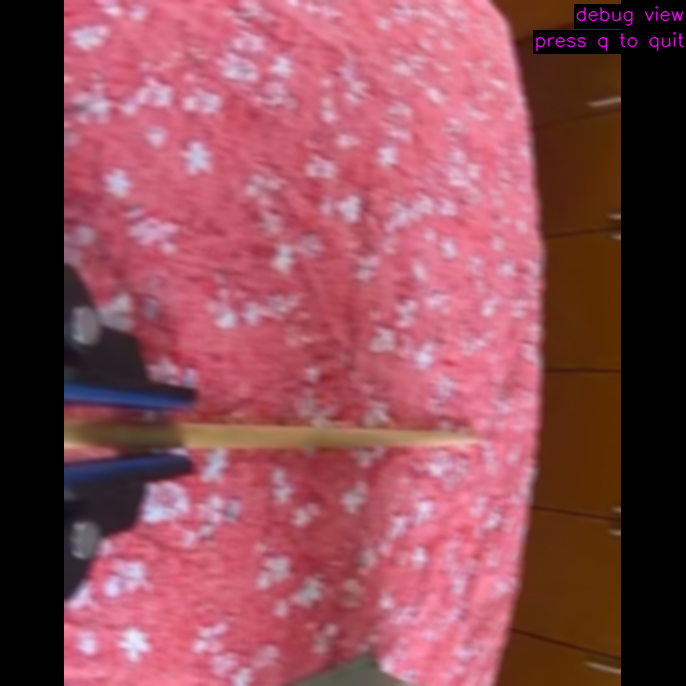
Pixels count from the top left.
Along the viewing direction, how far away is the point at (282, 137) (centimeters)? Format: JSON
{"value_cm": 16.2}

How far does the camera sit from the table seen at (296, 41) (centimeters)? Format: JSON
{"value_cm": 17.0}

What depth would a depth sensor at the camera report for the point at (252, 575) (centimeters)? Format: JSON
{"value_cm": 14.0}

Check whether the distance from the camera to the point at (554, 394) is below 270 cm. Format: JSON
{"value": true}

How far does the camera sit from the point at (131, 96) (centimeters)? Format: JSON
{"value_cm": 12.2}

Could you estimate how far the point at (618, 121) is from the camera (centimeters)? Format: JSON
{"value_cm": 113.8}

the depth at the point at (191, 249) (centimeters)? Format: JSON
{"value_cm": 13.4}

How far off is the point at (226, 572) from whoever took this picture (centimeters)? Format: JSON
{"value_cm": 13.4}

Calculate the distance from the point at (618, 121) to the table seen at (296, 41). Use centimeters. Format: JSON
{"value_cm": 138.6}

